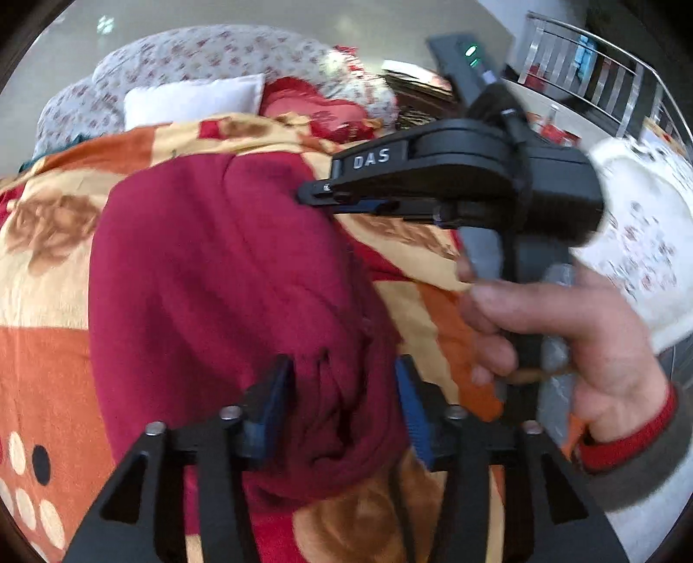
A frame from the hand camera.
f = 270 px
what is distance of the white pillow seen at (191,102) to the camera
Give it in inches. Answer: 18.4 inches
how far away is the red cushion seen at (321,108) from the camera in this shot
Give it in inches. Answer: 26.6 inches
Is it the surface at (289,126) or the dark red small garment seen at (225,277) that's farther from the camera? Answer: The surface at (289,126)
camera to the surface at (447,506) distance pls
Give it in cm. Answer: 4.5 centimetres
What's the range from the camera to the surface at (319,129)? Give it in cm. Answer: 64.1 centimetres
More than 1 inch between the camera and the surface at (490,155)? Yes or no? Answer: Yes
